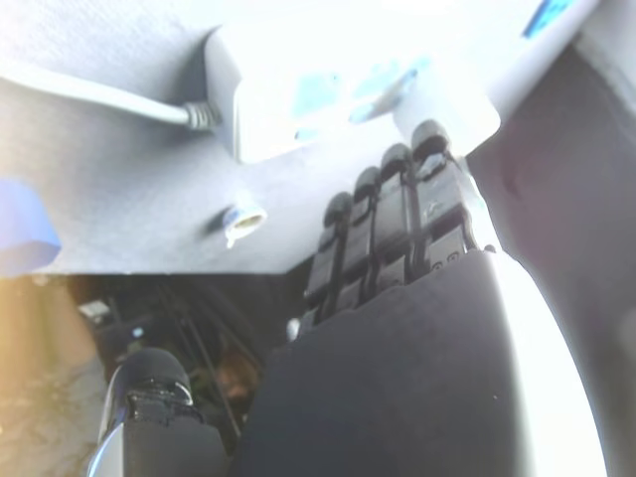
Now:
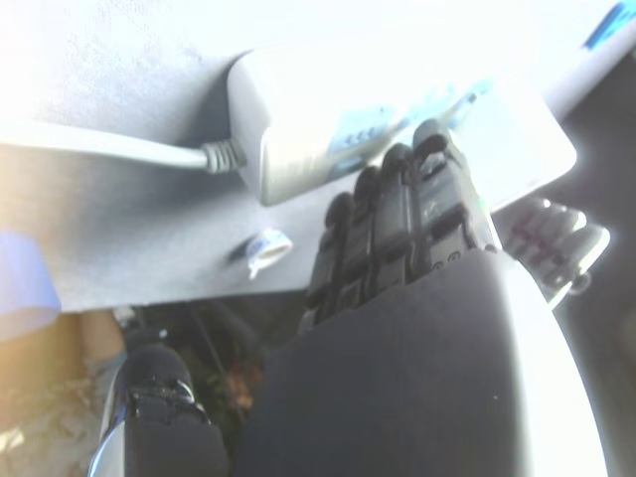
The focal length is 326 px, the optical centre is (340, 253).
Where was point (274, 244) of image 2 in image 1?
[249, 214]
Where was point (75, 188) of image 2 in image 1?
[74, 140]
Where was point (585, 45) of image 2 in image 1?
[523, 34]
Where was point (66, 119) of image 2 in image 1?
[73, 76]
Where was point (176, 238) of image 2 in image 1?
[158, 200]
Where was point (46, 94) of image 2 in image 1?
[59, 53]
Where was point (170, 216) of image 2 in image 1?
[153, 176]
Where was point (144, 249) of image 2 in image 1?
[129, 210]
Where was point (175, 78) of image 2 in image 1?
[162, 44]
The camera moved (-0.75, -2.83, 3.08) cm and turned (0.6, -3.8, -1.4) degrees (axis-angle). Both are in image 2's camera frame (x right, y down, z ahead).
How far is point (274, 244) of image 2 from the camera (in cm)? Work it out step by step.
In image 1: (249, 214)
Lens distortion: small
With the camera's turn undone = (249, 214) rotated by (-0.6, 3.8, 1.4) degrees = (273, 216)
Disparity in y = 216 − 244 = -28 px
Pixels from centre = 216 − 253 = -37 px
Depth = (focal length × move down − pixels from centre × move ahead) / disparity = (326 × (-2.83) − (-37) × 3.08) / (-28) = (-922.58 − (-113.96)) / (-28) = -808.62 / (-28) = 28.9 cm
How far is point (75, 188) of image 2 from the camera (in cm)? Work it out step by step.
In image 1: (74, 140)
Lens distortion: small
With the camera's turn undone = (74, 140) rotated by (-0.6, 3.8, 1.4) degrees = (112, 143)
Disparity in y = 143 − 188 = -45 px
Pixels from centre = 143 − 253 = -110 px
Depth = (focal length × move down − pixels from centre × move ahead) / disparity = (326 × (-2.83) − (-110) × 3.08) / (-45) = (-922.58 − (-338.8)) / (-45) = -583.78 / (-45) = 13.0 cm
